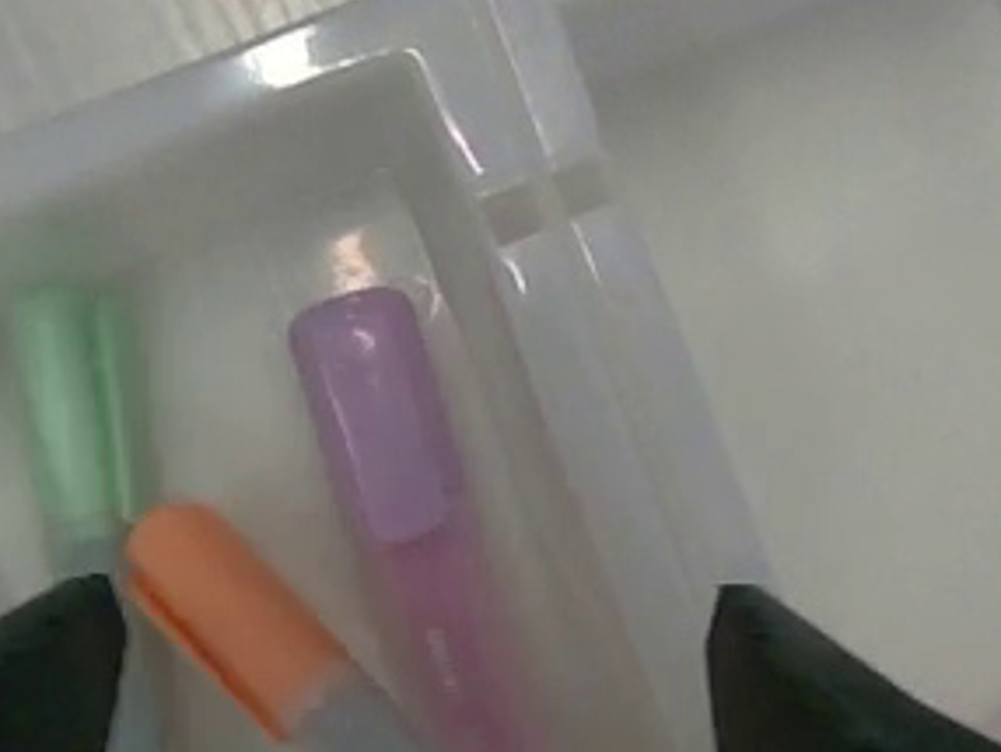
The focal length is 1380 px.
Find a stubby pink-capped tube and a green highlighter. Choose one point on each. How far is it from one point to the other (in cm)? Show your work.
Stubby pink-capped tube: at (355, 344), depth ≈ 24.3 cm
Green highlighter: at (68, 341), depth ≈ 24.2 cm
Offset in the image plane ≈ 5.1 cm
Depth offset = 24.3 - 24.2 = 0.1 cm
Straight-line distance = √(offset in the image plane² + depth offset²) = √(5.1² + 0.1²) = 5.1 cm
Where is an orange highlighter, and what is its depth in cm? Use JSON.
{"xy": [201, 585], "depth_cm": 23.9}
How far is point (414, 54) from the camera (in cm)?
18.4
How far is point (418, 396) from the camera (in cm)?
24.2
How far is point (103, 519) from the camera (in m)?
0.243
